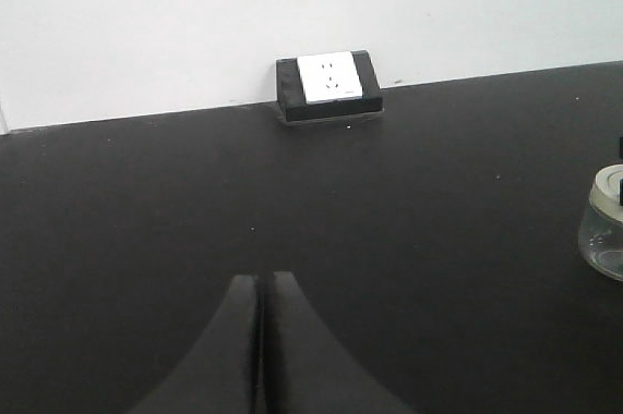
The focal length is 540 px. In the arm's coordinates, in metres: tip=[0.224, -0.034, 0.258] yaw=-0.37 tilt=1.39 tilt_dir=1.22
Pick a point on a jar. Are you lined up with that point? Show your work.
Jar: at (603, 228)
Where the gripper would land, going straight down: below the image
Offset right in the image ~ 0.271 m
Offset up in the image ~ 0.266 m
Image right, in the arm's axes = (cos(yaw), sin(yaw)) = (cos(-0.37), sin(-0.37)) = (0.932, -0.362)
Image up, in the arm's axes = (-sin(yaw), cos(yaw)) = (0.362, 0.932)
Move = offset right * image right + offset up * image up = 0.271 * (0.932, -0.362) + 0.266 * (0.362, 0.932) = (0.349, 0.150) m
Target = tip + move = (0.224, -0.034) + (0.349, 0.150) = (0.573, 0.116) m
Distance to move = sqrt(0.349**2 + 0.150**2) = 0.380 m
Lined up (within 0.02 m)? 0.380 >= 0.02, so no
